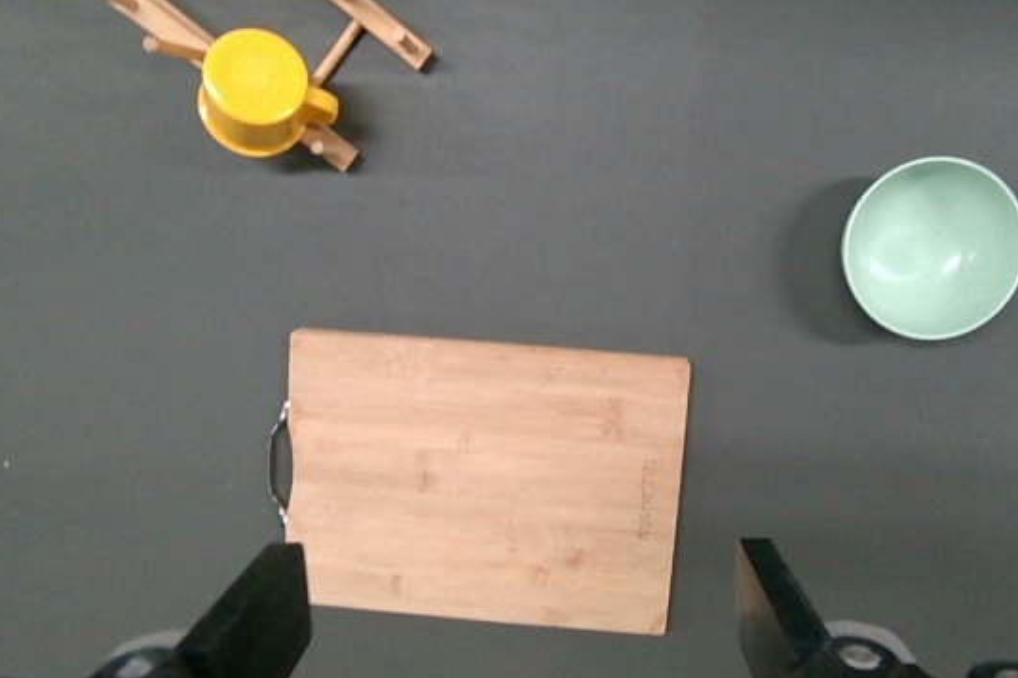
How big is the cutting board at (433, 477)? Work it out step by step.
True size: about 32.7 cm
Opposite edges: (292, 466), (678, 497)
Size in pixels = sqrt((678 - 292)^2 + (497 - 466)^2) = 387 px
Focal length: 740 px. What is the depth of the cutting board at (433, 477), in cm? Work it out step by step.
Distance from the camera = focal length * true size / size in pixels = 740 * 32.7 / 387 = 62.5 cm
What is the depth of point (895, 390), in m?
0.61
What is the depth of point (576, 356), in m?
0.60
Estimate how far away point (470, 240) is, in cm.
60.5
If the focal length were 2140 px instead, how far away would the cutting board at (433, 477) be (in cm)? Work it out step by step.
Distance from the camera = focal length * true size / size in pixels = 2140 * 32.7 / 387 = 180.8 cm
